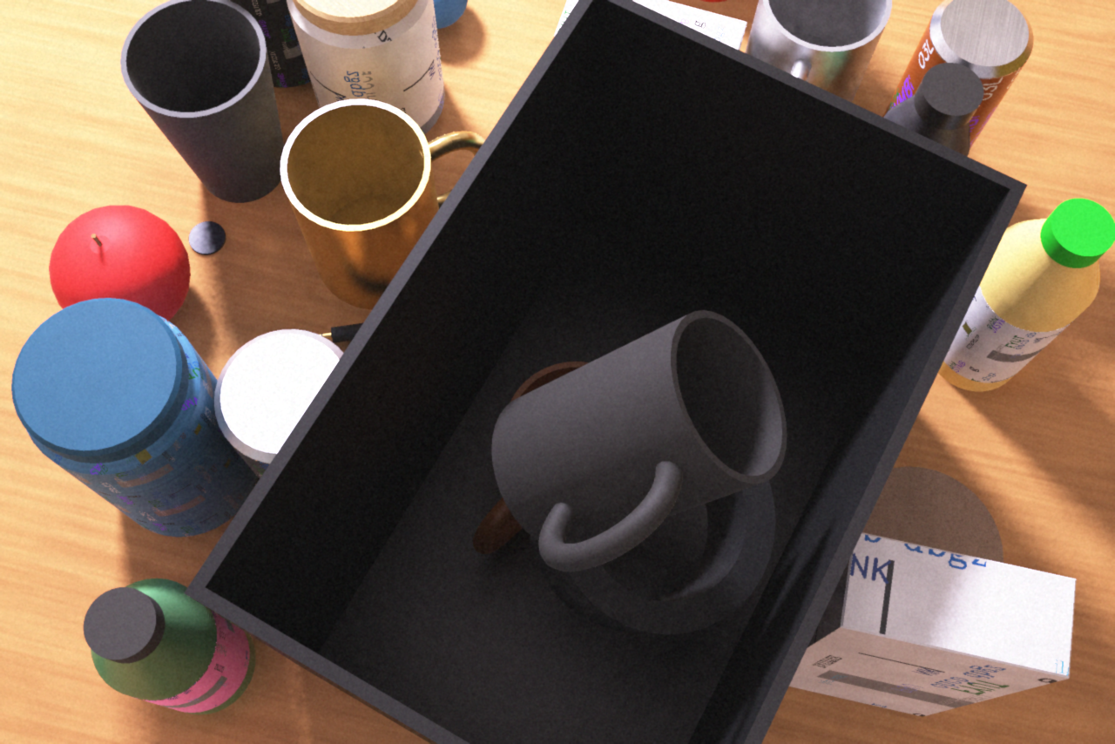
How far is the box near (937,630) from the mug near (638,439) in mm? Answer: ~138 mm.
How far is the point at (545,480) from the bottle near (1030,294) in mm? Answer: ~273 mm.
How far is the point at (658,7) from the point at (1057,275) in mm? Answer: ~284 mm.
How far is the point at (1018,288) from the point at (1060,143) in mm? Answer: ~208 mm.
